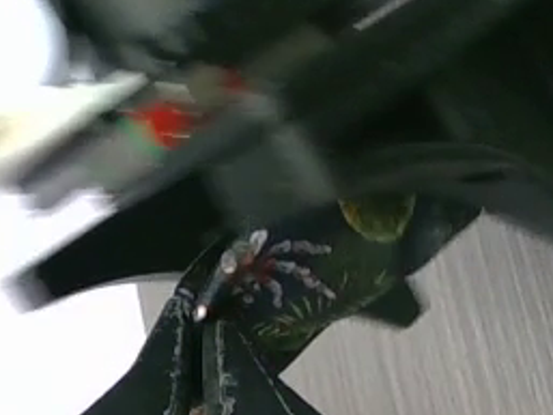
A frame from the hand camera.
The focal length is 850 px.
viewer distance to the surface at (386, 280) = 166 mm
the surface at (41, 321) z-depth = 657 mm
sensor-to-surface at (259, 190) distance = 139 mm
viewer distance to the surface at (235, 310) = 150 mm
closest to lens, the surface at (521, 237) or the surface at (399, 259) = the surface at (399, 259)
